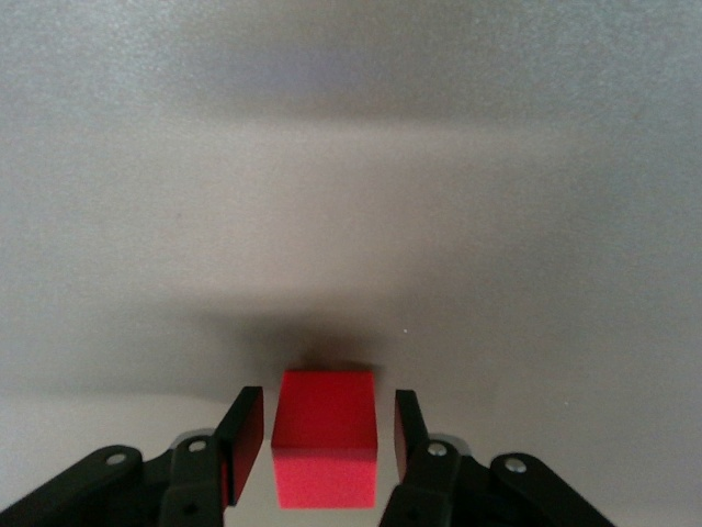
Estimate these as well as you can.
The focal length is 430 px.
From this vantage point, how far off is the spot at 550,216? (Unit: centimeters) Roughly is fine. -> 13 centimetres
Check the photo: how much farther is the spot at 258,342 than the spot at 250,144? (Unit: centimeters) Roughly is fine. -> 3 centimetres
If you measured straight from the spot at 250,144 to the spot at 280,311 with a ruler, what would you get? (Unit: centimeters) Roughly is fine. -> 6 centimetres
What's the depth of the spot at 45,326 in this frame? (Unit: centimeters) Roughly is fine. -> 15 centimetres
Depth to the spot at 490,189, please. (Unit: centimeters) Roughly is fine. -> 13 centimetres
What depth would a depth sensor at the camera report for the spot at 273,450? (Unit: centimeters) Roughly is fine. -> 13 centimetres
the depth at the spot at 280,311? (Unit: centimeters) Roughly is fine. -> 15 centimetres
